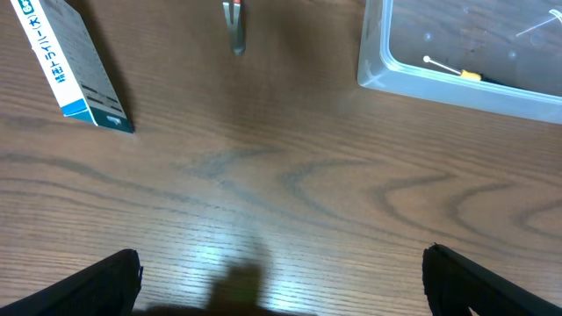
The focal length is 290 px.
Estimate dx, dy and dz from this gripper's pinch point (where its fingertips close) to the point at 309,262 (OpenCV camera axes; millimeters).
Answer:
(31, 85, 232)

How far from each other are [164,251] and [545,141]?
19.38 inches

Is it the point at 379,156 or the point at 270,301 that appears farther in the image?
the point at 379,156

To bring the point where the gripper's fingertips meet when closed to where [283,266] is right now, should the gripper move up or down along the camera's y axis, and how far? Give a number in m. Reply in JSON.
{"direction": "down", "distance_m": 0.089}

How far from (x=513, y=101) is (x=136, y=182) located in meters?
0.41

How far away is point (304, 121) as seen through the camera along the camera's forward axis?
1.096 ft

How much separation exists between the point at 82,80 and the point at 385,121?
1.041ft

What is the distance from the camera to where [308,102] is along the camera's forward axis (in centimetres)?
33.6

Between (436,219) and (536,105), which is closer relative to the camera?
(536,105)

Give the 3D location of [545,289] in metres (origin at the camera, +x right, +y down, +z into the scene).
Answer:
(0.334, 0.166, 0.360)

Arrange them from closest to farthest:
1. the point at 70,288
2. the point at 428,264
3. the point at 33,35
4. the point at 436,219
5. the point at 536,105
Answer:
1. the point at 70,288
2. the point at 428,264
3. the point at 33,35
4. the point at 536,105
5. the point at 436,219

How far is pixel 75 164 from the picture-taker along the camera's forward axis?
303 mm

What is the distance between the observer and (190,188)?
316 millimetres

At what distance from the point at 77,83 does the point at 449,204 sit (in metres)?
0.41

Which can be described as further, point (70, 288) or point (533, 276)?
point (533, 276)

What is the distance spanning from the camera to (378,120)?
0.34 metres

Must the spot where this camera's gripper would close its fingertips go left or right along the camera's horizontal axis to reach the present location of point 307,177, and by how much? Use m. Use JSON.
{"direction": "right", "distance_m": 0.030}

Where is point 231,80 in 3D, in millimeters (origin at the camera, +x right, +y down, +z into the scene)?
(-59, -90, 327)

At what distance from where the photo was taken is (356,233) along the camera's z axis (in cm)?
33.5

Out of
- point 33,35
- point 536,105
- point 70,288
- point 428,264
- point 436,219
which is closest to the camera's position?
point 70,288

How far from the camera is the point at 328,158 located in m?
0.34

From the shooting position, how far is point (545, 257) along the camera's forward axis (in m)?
0.36

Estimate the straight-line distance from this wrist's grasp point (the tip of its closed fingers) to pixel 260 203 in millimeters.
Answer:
231

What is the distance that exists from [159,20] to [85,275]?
0.32 meters

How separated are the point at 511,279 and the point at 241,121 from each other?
388 millimetres

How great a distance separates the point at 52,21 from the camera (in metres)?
0.25

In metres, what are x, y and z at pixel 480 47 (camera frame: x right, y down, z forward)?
(0.255, -0.143, 0.364)
